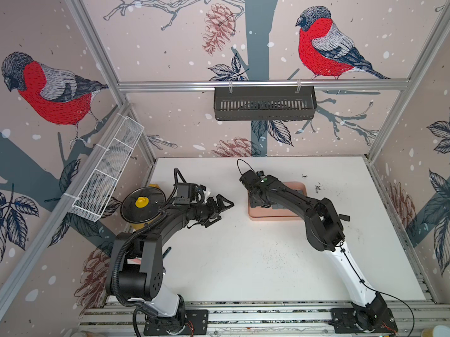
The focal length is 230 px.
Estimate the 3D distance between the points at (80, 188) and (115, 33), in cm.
55.7
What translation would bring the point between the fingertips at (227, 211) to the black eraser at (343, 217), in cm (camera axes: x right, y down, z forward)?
49.9, 3.9, 9.7
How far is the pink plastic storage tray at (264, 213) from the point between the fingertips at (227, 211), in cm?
18.4
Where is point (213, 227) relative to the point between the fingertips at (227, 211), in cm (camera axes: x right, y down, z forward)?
-5.2, 6.1, -1.3
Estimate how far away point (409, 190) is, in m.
0.982
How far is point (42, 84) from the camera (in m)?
0.637
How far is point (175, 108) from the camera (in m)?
1.056
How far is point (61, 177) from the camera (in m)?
0.699
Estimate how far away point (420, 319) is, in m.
0.760
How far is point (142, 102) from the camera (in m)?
1.014
